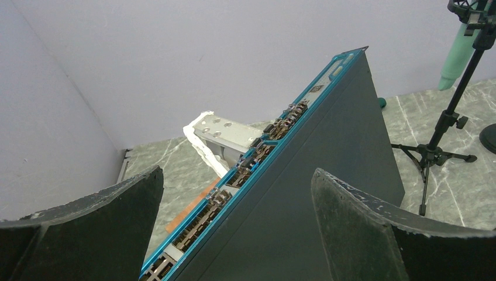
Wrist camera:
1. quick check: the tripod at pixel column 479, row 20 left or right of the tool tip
Right
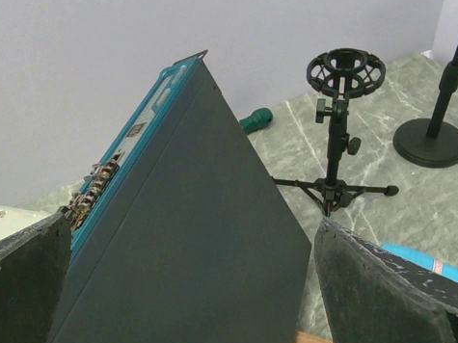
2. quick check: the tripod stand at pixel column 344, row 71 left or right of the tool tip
Right
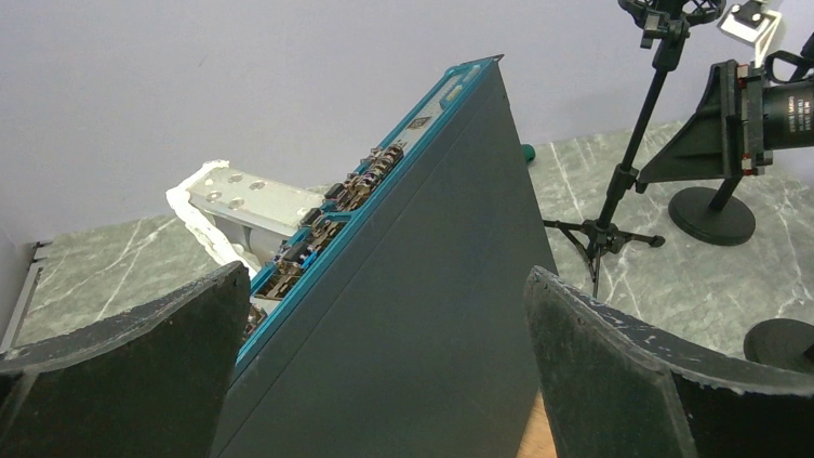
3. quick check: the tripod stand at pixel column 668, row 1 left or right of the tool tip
Right
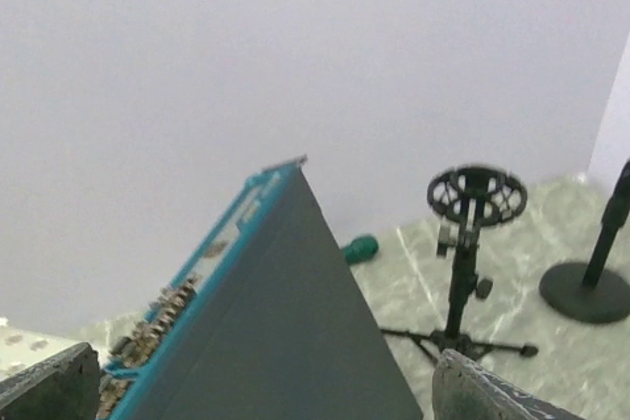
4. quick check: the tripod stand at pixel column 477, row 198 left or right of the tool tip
Right
